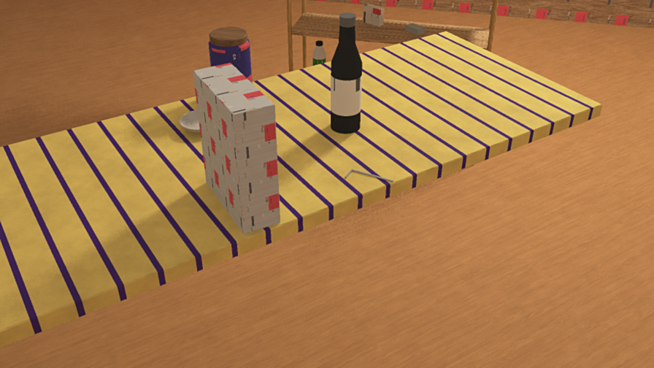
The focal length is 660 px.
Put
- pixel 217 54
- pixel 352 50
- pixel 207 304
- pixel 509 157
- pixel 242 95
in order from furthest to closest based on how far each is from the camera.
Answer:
pixel 509 157
pixel 207 304
pixel 217 54
pixel 352 50
pixel 242 95

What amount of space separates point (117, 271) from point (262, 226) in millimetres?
230

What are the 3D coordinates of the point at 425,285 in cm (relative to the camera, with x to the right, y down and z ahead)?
(31.7, 32.7, 214.9)

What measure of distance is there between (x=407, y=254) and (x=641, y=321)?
2.447ft

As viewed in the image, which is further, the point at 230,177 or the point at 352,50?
the point at 352,50

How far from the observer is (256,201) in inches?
40.55

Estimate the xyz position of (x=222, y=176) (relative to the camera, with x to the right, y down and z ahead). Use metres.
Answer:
(-0.167, -0.012, 1.065)

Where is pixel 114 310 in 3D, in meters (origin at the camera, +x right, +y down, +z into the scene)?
(-0.656, 0.391, 2.051)

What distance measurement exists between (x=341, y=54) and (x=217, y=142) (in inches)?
12.95

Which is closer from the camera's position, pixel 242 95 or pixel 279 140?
pixel 242 95

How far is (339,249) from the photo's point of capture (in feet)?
7.537

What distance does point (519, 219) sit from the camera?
8.010ft

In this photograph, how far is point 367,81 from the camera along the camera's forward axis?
1517mm

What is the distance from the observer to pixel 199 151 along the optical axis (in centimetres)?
126.0

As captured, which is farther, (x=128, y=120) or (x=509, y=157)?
(x=509, y=157)

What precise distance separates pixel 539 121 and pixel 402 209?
3.807ft

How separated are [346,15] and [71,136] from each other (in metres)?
0.585

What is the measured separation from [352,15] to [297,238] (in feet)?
4.100

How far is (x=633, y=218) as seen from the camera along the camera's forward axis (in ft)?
8.026

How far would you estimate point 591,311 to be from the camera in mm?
2052

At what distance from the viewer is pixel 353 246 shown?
2.311 m

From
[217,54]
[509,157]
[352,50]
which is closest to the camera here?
[352,50]

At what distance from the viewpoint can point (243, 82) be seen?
101.8 centimetres
